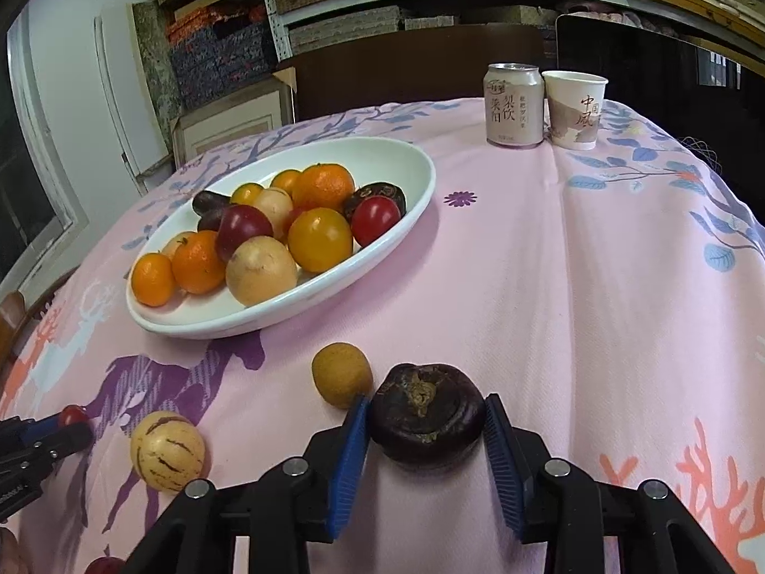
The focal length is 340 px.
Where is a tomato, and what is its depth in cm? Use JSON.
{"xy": [375, 215], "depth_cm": 18.4}
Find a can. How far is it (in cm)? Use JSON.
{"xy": [513, 88], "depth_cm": 27.5}
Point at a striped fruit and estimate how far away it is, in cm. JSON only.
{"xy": [166, 445], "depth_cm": 10.8}
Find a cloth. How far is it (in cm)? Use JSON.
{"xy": [639, 325], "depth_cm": 14.2}
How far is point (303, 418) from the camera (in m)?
0.144
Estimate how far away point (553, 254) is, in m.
0.196
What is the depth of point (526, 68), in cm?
26.9
